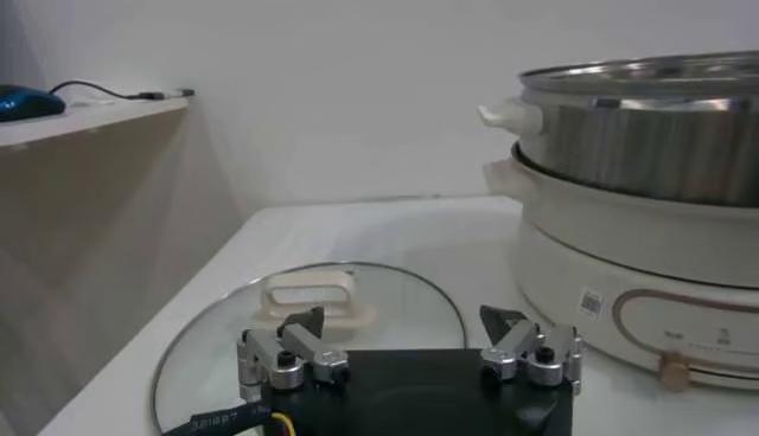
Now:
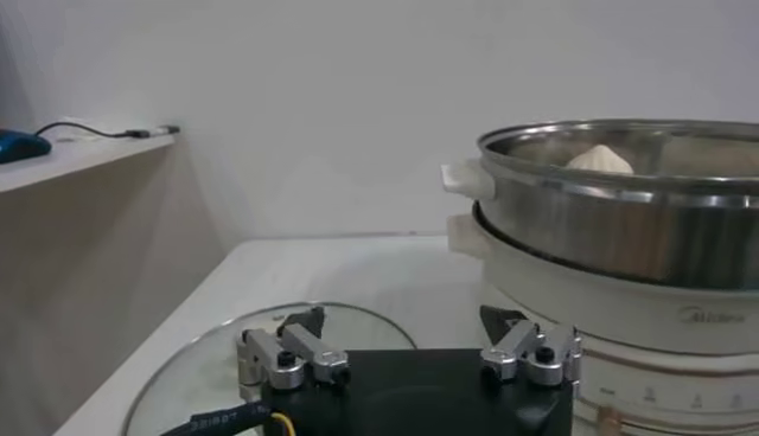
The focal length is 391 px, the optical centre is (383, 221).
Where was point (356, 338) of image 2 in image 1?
[387, 294]
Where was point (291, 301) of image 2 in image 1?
[317, 261]
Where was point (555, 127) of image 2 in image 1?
[601, 67]
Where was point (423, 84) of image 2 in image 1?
[448, 35]
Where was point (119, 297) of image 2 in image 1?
[139, 270]
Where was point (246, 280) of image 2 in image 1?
[267, 243]
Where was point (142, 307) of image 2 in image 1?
[162, 279]
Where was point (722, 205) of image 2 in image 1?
out of view
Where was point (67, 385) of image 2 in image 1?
[92, 358]
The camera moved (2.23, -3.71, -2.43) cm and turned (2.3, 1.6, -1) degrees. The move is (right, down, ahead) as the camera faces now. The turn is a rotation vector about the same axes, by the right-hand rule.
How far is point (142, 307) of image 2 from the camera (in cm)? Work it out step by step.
In image 1: (162, 279)
Lens distortion: small
With the camera's turn undone = (162, 279) rotated by (-2.3, -1.6, 1) degrees = (145, 292)
Parallax in y = 292 - 307 = -15 px
Pixels from centre = 292 - 221 = 71 px
Depth = (focal length * move down - pixels from centre * move ahead) / parallax = (391 * (-3.71) - 71 * (-2.43)) / (-15) = (-1450.61 - (-172.53)) / (-15) = -1278.08 / (-15) = 85.2 cm
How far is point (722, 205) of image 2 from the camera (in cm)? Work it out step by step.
In image 1: out of view, so can't triangulate
Estimated depth: about 22.8 cm
